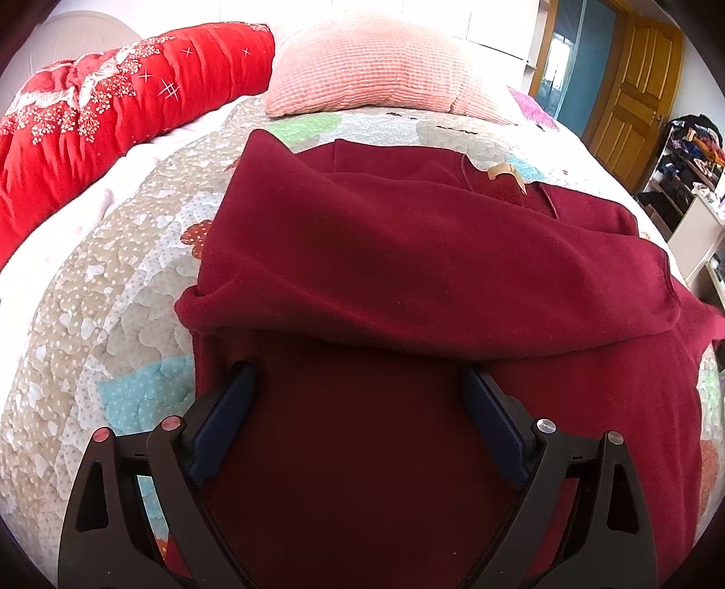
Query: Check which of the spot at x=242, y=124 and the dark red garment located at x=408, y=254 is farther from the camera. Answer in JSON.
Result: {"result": "spot at x=242, y=124"}
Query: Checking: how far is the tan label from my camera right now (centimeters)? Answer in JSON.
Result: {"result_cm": 20.6}
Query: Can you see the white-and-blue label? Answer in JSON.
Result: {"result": false}
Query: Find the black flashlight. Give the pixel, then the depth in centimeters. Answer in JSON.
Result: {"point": null, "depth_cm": null}
